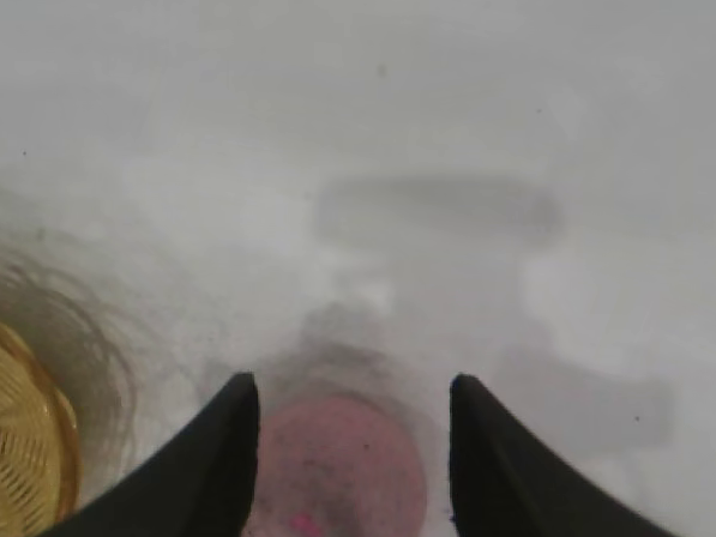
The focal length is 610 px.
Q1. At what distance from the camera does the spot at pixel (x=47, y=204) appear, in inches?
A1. 8.9 inches

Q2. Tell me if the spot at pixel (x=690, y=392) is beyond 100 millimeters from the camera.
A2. yes

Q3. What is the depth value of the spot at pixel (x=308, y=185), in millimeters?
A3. 212 millimeters

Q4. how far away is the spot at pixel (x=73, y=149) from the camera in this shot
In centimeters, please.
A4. 22.6 centimeters

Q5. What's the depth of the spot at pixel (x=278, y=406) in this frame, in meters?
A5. 0.212 meters

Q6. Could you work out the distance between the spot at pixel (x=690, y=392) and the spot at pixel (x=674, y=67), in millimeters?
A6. 102 millimeters

